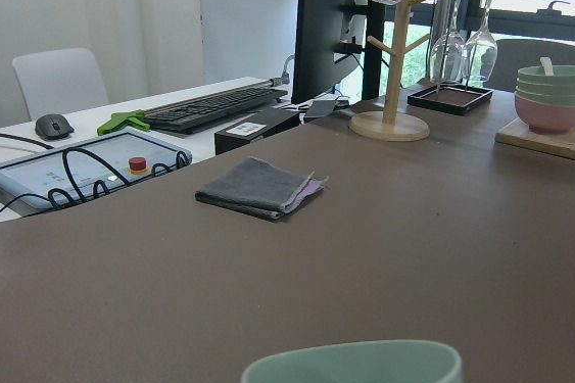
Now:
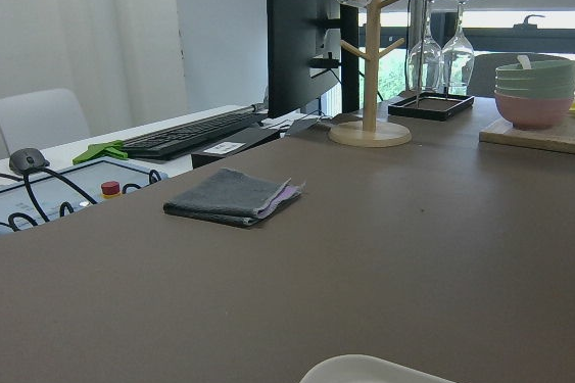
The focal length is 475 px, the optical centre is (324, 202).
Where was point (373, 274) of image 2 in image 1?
[391, 277]
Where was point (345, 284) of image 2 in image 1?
[365, 286]
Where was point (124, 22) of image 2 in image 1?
out of view
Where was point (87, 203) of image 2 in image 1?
[115, 178]
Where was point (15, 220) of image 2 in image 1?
[54, 195]
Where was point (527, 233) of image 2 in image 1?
[535, 245]
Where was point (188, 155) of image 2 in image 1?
[209, 132]
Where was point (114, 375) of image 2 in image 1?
[164, 360]
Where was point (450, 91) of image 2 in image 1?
[470, 83]
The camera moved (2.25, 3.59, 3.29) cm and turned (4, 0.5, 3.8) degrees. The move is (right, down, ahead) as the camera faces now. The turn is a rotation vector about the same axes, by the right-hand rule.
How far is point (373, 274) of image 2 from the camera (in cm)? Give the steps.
In image 1: (391, 277)
Lens distortion: small
Without the rotation = (391, 277) rotated by (-4, -0.5, -3.8) degrees = (394, 307)
Parallax in y = 307 - 274 = 33 px
Pixels from centre = 307 - 202 = 105 px
Depth = (focal length * move down - pixels from centre * move ahead) / parallax = (475 * 3.59 - 105 * 3.29) / 33 = (1705.25 - 345.45) / 33 = 1359.8 / 33 = 41.2 cm
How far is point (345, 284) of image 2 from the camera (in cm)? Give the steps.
In image 1: (365, 286)
Lens distortion: small
Without the rotation = (365, 286) rotated by (-4, -0.5, -3.8) degrees = (368, 318)
Parallax in y = 318 - 284 = 34 px
Pixels from centre = 318 - 202 = 116 px
Depth = (focal length * move down - pixels from centre * move ahead) / parallax = (475 * 3.59 - 116 * 3.29) / 34 = (1705.25 - 381.64) / 34 = 1323.61 / 34 = 38.9 cm
